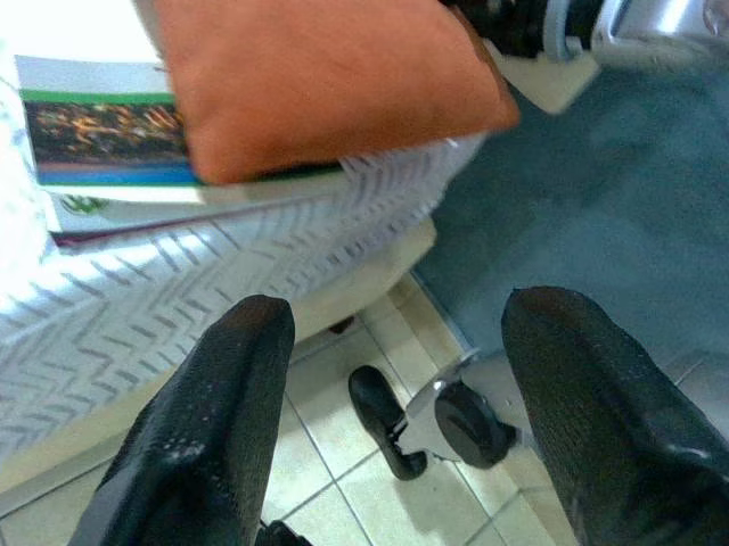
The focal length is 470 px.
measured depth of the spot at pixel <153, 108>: 0.31 m
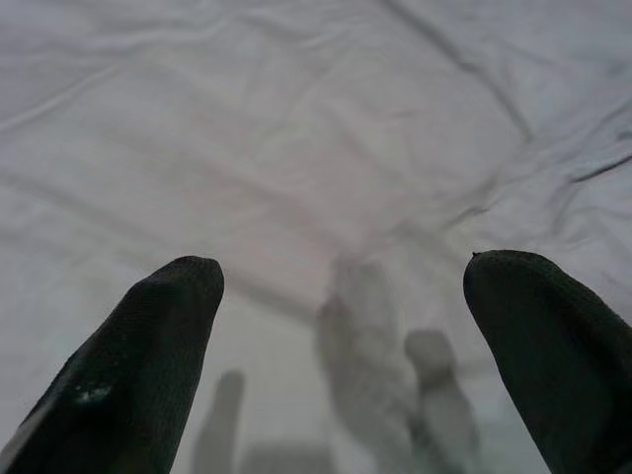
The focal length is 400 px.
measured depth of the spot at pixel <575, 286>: 0.07 m
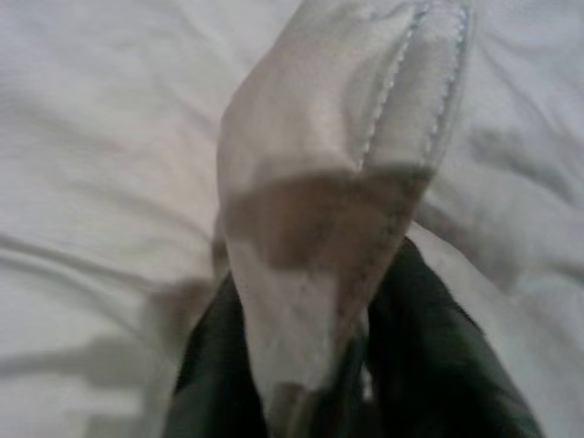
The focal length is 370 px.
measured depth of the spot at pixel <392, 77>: 0.06 m
